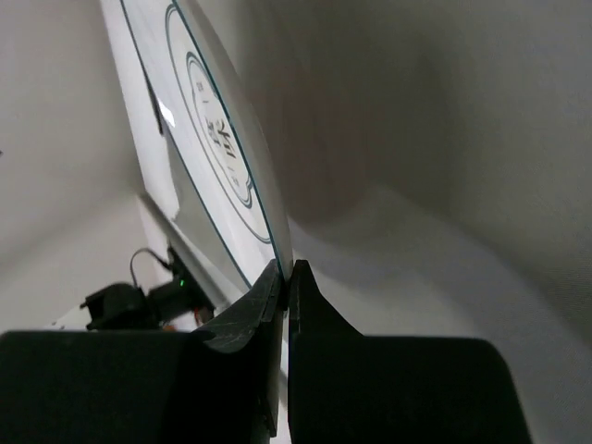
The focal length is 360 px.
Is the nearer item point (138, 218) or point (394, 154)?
point (394, 154)

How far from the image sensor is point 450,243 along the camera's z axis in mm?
139

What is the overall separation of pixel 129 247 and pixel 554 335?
0.860 metres

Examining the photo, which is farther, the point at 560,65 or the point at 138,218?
the point at 138,218

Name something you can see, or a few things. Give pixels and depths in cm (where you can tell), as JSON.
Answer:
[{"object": "plate", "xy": [208, 121]}, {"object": "grey mat", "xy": [462, 231], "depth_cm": 13.3}]

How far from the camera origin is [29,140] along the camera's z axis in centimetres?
62.1

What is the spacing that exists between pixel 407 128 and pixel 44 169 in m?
0.732

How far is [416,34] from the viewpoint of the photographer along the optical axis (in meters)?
0.121

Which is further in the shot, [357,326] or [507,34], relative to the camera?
[357,326]

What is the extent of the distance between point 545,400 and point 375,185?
101mm

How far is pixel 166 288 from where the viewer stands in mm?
577

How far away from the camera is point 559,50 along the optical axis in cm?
9.1

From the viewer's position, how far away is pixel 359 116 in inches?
6.14

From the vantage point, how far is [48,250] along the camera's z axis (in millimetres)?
728

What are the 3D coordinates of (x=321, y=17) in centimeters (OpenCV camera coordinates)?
(0.7, -8.7, 15.4)

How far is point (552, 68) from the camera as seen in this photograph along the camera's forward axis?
0.093m

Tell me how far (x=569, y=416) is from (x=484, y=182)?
0.083 metres

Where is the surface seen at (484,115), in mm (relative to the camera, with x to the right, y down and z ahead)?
(56, -32, 112)
